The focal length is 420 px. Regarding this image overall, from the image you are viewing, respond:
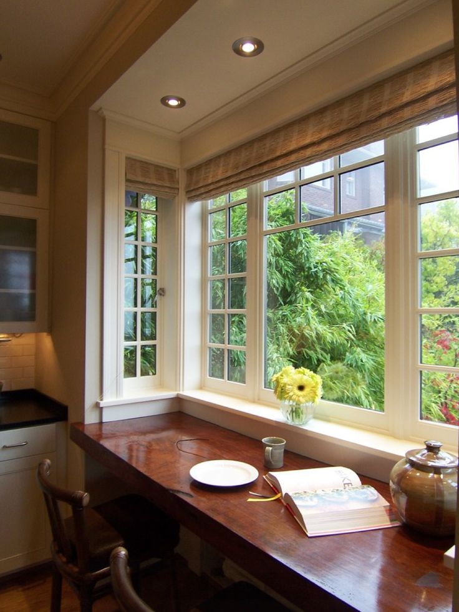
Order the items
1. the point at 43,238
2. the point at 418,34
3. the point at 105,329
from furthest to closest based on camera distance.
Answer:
the point at 43,238 > the point at 105,329 > the point at 418,34

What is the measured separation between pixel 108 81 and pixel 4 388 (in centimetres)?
211

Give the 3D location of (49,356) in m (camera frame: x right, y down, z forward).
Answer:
(-1.19, 0.33, 2.77)

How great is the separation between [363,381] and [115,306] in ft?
4.54

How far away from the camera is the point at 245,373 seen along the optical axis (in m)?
2.36

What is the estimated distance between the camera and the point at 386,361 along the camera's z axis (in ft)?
5.40

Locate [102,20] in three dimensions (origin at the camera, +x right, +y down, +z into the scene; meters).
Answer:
(-0.61, -1.37, 2.01)

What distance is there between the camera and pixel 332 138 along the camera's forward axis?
5.75 feet

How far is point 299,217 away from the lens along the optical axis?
207 cm

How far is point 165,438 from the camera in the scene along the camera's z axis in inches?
80.6

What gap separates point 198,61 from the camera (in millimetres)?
1819

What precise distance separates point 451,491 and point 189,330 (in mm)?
1755

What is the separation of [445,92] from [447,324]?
782mm

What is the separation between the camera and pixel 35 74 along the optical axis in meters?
2.45

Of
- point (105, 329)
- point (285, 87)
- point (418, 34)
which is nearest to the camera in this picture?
point (418, 34)

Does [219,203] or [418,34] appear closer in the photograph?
[418,34]

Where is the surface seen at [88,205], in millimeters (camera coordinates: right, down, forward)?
(-773, -549, 2293)

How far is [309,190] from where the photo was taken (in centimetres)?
203

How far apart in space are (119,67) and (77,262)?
1.03m

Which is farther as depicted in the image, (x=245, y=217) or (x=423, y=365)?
(x=245, y=217)

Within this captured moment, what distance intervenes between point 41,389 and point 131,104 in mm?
1946

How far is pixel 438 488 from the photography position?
3.70 ft

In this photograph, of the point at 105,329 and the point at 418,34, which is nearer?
the point at 418,34
